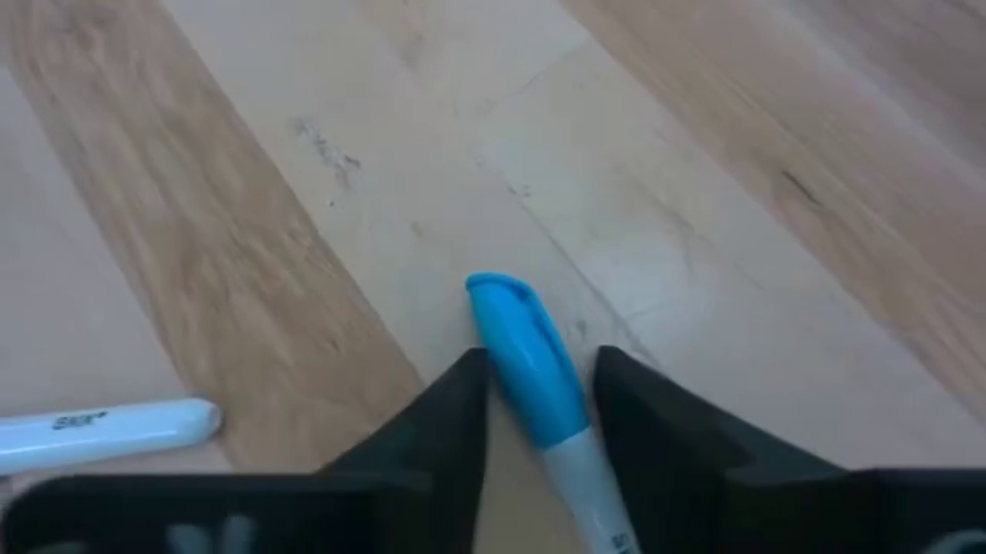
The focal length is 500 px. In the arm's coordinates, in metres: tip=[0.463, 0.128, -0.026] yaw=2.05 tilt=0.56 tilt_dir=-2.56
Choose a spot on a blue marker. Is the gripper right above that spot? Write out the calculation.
Blue marker: pixel (530, 367)
Where the gripper would land: (542, 364)
Error right in the image ≈ -0.003 m
Error up in the image ≈ -0.001 m
Image right, in the arm's axes = (cos(yaw), sin(yaw)) = (cos(2.05), sin(2.05)) = (-0.461, 0.887)
Image up, in the arm's axes = (-sin(yaw), cos(yaw)) = (-0.887, -0.461)
Move = error right × image right + error up × image up = -0.003 × (-0.461, 0.887) + (-0.001) × (-0.887, -0.461) = (0.002, -0.002) m
New position = tip + move = (0.463, 0.128) + (0.002, -0.002) = (0.465, 0.126) m
Length of the move = √(0.002² + (-0.002)²) = 0.003 m
Lined up (within 0.02 m)? 0.003 < 0.02, so yes
